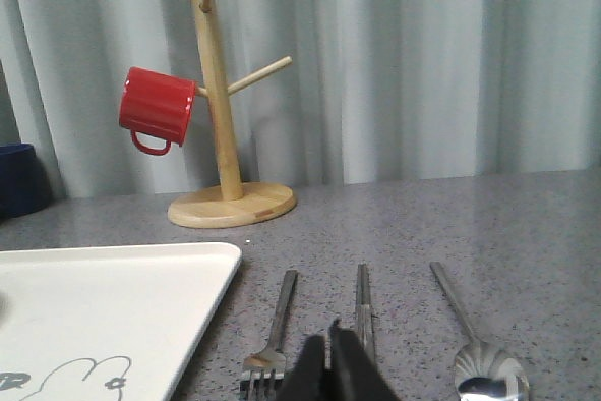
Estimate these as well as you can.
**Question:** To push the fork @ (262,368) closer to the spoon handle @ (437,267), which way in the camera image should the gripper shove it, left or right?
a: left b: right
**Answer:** b

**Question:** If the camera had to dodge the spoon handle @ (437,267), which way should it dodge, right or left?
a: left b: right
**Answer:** a

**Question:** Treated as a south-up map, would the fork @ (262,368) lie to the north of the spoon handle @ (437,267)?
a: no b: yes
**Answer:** b

